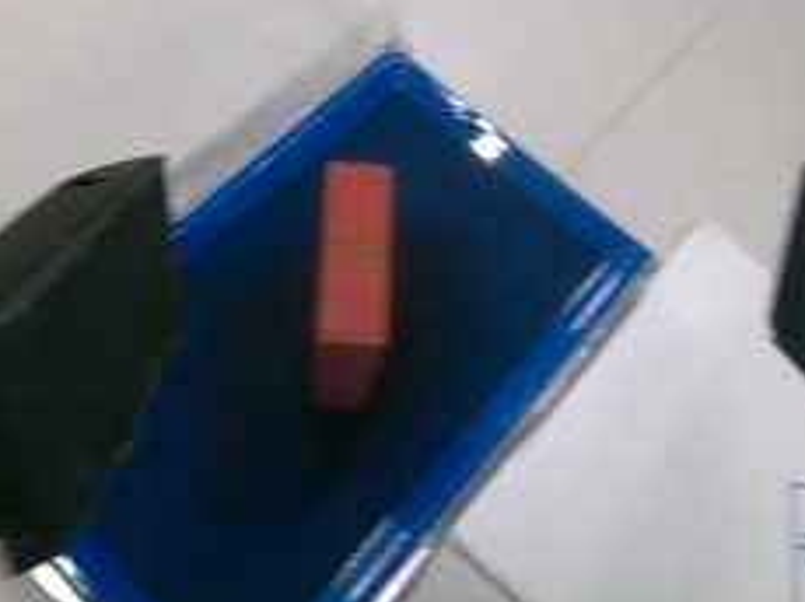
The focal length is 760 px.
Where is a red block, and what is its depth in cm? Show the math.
Location: (355, 281)
Opposite edges: (316, 287), (393, 287)
Span in pixels = 393 - 316 = 77 px
True span ≈ 1.2 cm
Distance = focal length * true span / span in pixels = 760 * 1.2 / 77 = 11.8 cm
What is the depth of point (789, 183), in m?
0.214
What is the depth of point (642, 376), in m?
0.180
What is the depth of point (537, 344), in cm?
16.5
